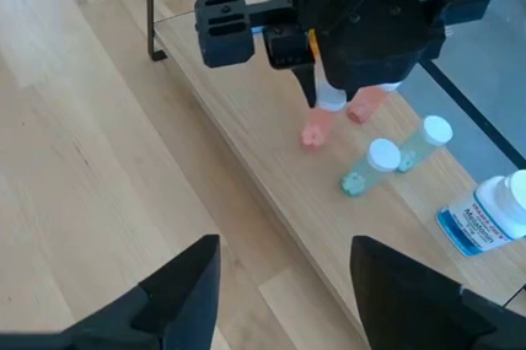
- Reading the image line by line, starting at the top like a page of text, which of the round white cap at (384, 155) or the white bottle at (489, 217) comes later?
- The white bottle.
- Leave the leftmost of the two items and take the other. Which one gets taken, the white bottle at (489, 217) or the round white cap at (384, 155)?
- The white bottle.
- If the photo were rotated 90 degrees clockwise, would the round white cap at (384, 155) appear above or below the white bottle at (489, 217)?
- Above.
